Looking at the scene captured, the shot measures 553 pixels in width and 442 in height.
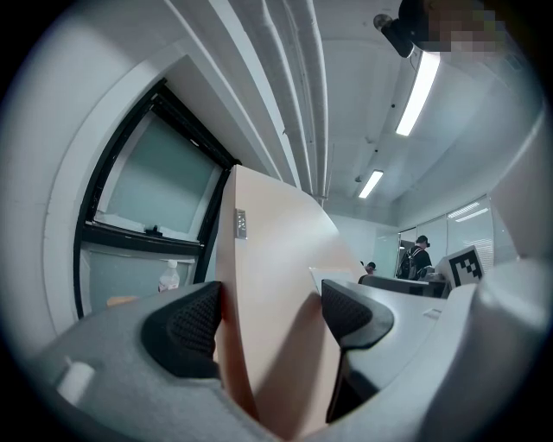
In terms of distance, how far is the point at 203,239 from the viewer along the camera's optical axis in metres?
1.038

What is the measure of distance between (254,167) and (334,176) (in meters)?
2.962

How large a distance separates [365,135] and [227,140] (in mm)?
2407

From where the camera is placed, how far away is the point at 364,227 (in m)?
3.917

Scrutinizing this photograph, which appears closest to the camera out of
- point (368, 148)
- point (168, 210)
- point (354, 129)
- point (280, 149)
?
point (168, 210)

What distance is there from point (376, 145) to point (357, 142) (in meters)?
0.388

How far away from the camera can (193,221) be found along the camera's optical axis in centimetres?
98.1

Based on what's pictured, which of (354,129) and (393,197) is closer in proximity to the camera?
(354,129)

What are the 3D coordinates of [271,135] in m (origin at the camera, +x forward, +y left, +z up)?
(1.063, 0.043, 0.770)

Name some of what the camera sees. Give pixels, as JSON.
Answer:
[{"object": "folder", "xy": [277, 310]}]

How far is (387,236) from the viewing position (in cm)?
357.2

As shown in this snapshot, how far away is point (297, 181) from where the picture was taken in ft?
6.170

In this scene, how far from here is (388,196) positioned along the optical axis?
11.348ft

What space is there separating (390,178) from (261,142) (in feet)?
11.497

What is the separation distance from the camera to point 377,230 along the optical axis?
3744 mm

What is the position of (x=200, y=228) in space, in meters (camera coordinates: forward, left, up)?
(1.048, 0.670, -0.077)

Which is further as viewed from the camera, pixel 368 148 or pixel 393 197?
pixel 393 197

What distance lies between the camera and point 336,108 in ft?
5.224
